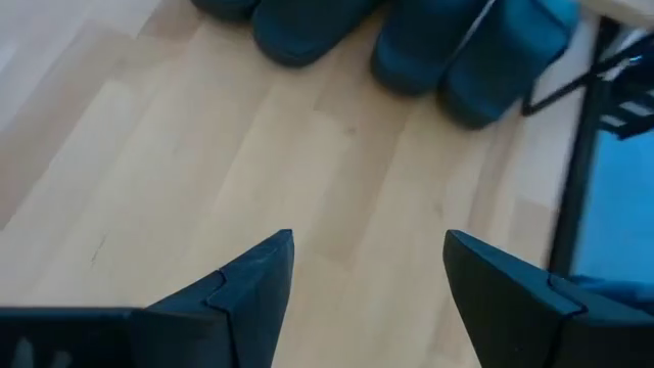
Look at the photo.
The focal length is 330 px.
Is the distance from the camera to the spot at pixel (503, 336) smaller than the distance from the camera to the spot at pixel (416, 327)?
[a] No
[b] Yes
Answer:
[b] Yes
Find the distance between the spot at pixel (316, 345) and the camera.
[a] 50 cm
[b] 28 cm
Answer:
[b] 28 cm
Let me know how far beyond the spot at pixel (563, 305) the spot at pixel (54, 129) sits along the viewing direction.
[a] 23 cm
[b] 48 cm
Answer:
[a] 23 cm
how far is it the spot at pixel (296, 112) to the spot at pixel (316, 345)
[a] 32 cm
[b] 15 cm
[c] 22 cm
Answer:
[c] 22 cm
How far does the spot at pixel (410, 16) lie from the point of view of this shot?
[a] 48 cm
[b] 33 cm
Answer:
[b] 33 cm
